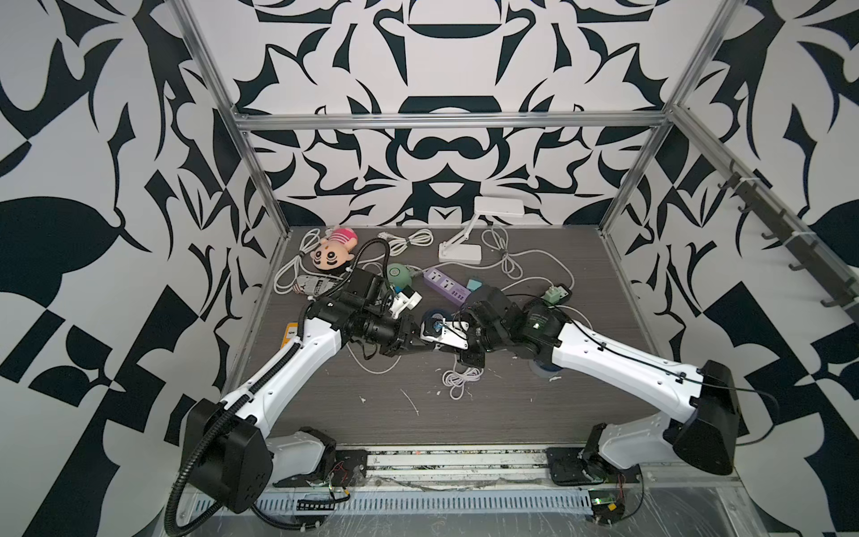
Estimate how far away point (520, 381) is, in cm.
87.7
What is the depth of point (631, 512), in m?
0.70
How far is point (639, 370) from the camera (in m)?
0.46
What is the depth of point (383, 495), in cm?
72.1
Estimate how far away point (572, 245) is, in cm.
121.6
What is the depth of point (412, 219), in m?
1.24
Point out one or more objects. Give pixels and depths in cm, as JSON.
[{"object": "cartoon head toy", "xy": [337, 245], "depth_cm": 106.8}]
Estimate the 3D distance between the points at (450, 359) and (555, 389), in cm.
28.0
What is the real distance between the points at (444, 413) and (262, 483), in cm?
47.6
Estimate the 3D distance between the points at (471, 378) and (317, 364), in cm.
46.8
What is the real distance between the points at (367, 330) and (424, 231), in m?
0.57
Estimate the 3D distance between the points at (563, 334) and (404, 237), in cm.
73.3
